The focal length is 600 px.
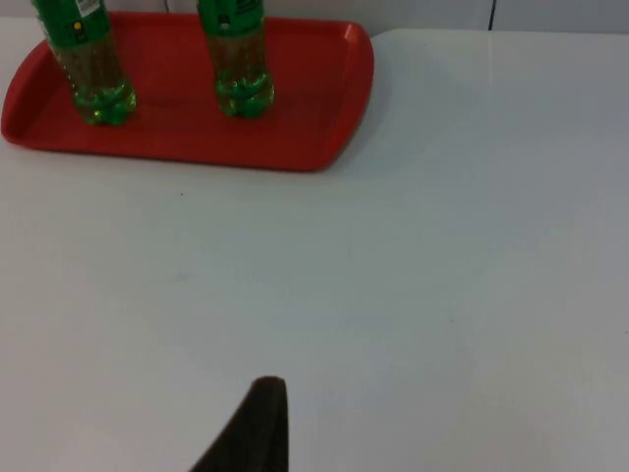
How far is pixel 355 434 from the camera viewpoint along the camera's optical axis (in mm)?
404

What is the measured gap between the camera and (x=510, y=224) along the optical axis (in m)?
0.516

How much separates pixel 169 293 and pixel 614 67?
52.8cm

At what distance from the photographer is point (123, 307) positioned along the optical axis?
0.482 meters

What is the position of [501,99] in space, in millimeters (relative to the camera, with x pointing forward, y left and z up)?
(629, -196, 160)

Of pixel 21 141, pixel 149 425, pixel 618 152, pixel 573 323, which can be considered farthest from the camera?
pixel 21 141

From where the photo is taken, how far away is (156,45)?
727 mm

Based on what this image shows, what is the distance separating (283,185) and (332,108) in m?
0.119

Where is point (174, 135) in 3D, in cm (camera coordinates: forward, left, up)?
(61.6, 14.2, 12.1)

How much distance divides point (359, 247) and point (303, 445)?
0.585 feet

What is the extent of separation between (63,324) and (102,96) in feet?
0.825

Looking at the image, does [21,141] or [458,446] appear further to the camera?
[21,141]

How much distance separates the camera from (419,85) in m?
0.654

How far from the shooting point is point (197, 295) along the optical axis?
1.593 ft

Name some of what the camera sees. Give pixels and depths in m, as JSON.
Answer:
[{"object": "tray", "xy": [315, 97], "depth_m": 0.643}]

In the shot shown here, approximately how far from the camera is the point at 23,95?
2.096 ft

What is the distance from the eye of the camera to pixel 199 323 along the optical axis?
0.469 m

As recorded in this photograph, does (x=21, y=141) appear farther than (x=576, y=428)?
Yes
